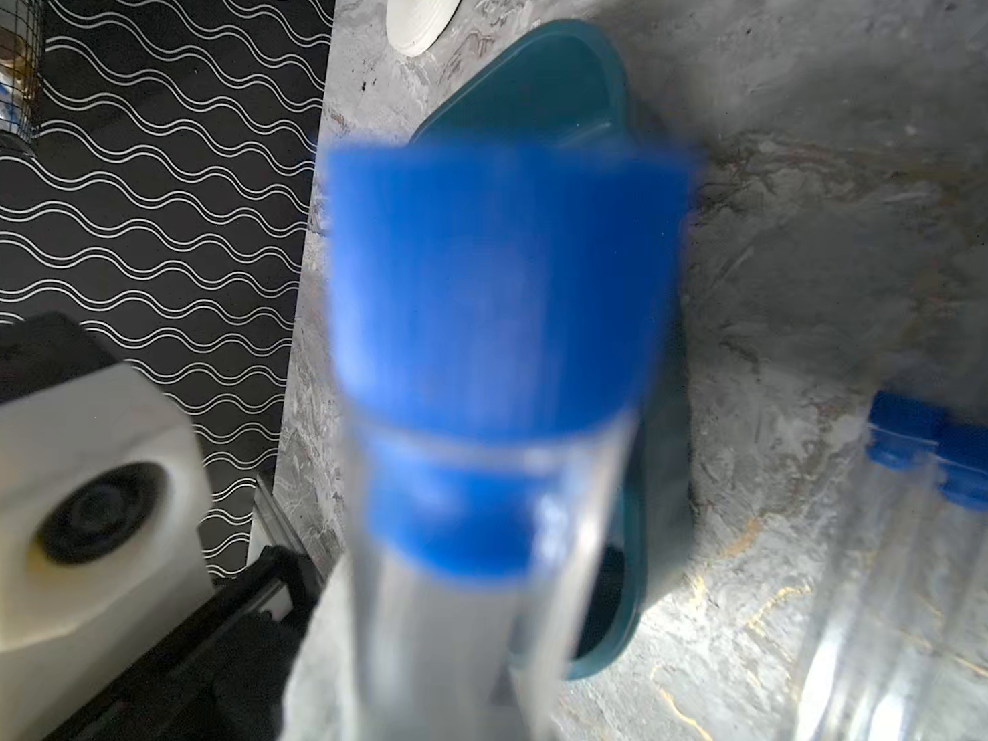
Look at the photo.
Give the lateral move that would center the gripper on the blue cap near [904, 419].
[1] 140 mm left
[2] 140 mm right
[2]
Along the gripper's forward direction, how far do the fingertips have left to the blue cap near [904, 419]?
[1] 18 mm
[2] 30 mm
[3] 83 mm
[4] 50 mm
[4]
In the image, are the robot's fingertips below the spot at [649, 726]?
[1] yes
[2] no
[2]
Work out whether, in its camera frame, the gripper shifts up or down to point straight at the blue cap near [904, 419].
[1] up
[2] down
[1]
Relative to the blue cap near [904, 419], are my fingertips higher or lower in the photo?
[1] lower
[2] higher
[1]
